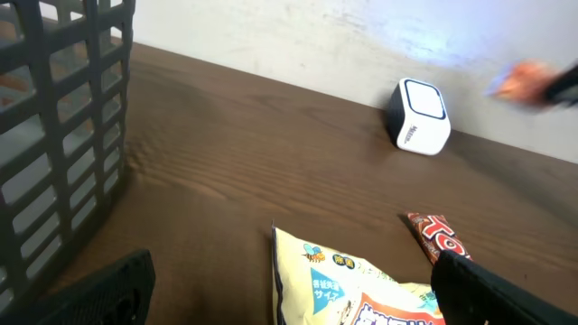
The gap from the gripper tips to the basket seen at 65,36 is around 135 mm.
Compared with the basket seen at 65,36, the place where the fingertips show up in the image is lower.
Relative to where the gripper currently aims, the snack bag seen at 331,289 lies 29 mm right and 92 mm down.
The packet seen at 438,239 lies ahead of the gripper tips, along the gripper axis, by 181 mm.
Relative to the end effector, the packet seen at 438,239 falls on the right.
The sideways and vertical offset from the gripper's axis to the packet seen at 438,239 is 163 mm right and 145 mm down.
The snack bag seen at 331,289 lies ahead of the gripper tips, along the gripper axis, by 70 mm.
